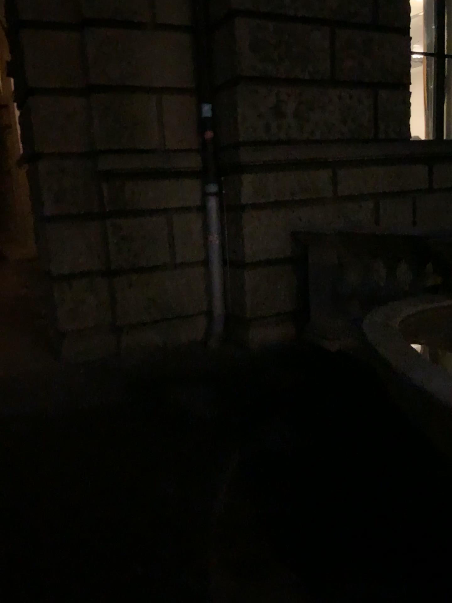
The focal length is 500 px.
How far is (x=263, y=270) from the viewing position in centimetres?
452

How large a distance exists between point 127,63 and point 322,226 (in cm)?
221

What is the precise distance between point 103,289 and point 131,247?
458mm

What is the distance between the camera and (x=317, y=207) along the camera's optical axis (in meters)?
4.66

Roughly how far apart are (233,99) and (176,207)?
3.45ft

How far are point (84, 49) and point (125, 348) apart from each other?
256 centimetres

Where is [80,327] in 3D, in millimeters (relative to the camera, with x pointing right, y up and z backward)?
(-1307, -293, -4535)

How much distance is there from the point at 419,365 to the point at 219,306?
3.16 metres

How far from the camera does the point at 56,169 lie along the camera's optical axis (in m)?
4.22

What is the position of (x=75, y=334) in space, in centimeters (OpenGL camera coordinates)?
(-135, -36, -454)

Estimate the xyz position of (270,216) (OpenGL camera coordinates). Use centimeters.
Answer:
(41, 70, -450)

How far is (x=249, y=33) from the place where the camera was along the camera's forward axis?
4168mm

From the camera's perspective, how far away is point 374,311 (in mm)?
2475

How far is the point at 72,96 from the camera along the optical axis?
4156 millimetres

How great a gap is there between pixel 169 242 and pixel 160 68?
1492 millimetres

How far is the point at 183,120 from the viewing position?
4.46 m

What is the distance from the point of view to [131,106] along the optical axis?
14.1 ft

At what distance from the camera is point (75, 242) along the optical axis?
14.3 feet
